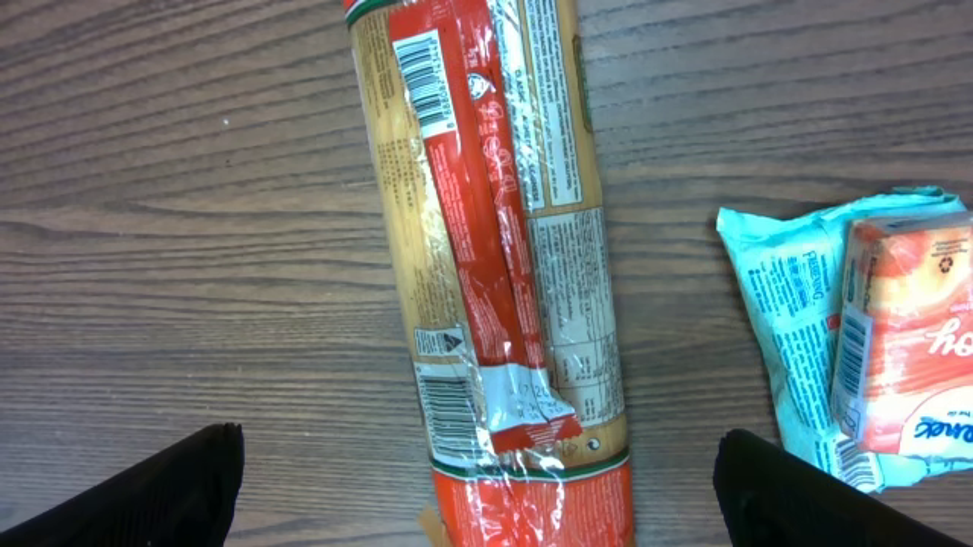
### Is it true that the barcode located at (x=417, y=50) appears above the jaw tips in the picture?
yep

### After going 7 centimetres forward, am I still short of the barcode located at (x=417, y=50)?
yep

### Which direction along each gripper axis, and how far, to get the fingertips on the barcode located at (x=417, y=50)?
2.2 centimetres left, 7.0 centimetres up, 10.4 centimetres forward

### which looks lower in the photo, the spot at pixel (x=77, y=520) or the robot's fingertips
the spot at pixel (x=77, y=520)

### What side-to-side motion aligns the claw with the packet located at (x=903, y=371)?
12.9 centimetres right

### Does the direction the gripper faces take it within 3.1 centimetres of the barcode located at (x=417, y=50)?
nope

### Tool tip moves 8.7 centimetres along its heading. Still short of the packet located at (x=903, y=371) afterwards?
nope

